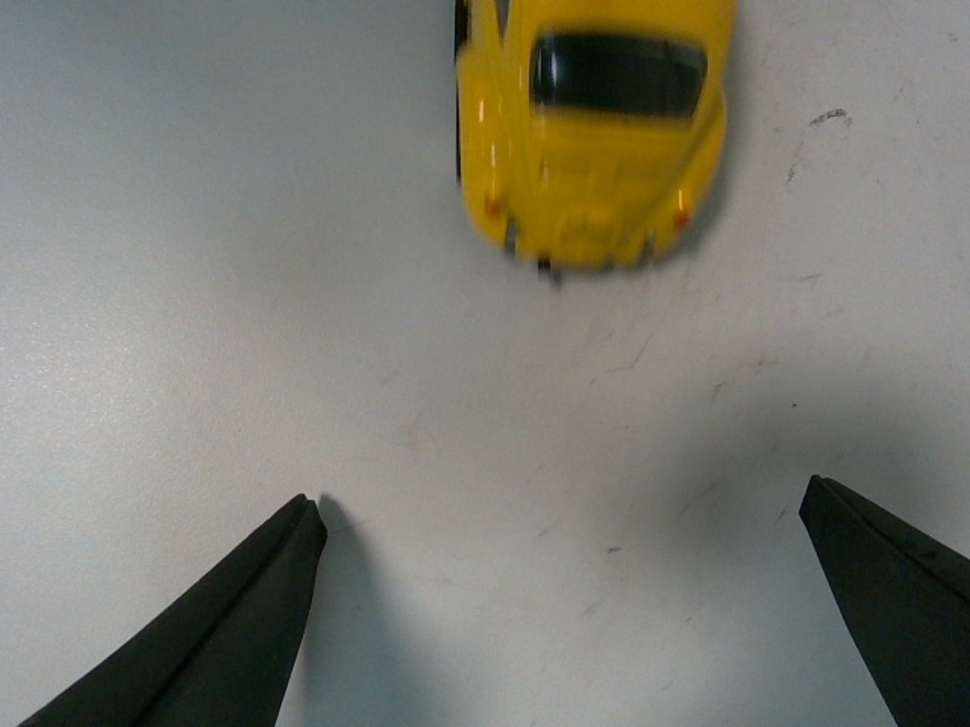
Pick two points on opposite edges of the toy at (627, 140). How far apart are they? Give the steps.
Actual size ≈ 4.3 cm
Opposite edges: (456, 140), (723, 140)
Size in pixels = 723 − 456 = 267 px
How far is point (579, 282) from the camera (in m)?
0.11
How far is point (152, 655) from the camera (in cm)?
6.6
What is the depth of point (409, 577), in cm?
10.4
